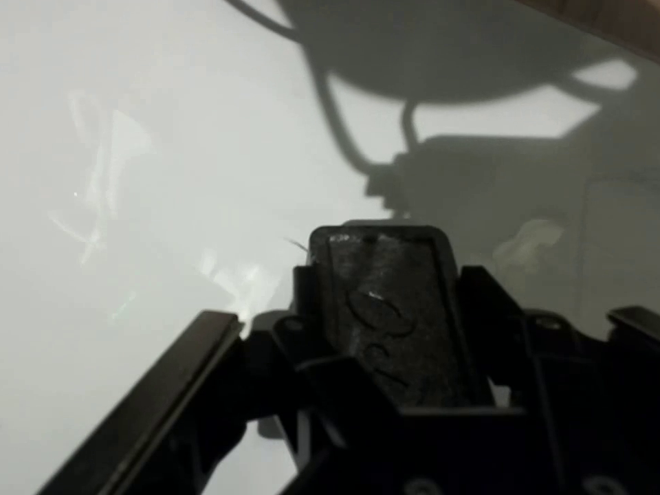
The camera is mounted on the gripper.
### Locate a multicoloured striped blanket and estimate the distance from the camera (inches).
I don't see a multicoloured striped blanket.

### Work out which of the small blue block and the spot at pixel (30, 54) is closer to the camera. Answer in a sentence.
I don't see the small blue block anywhere in the frame.

### Camera distance of the dark rectangular block, in inches? Answer in a sentence.
The dark rectangular block appears at a camera distance of 6.5 in.

### Which one is closer up, the spot at pixel (244, 353) or the spot at pixel (105, 456)? Answer in a sentence.
Of the spot at pixel (244, 353) and the spot at pixel (105, 456), the shallower in depth is the spot at pixel (105, 456).

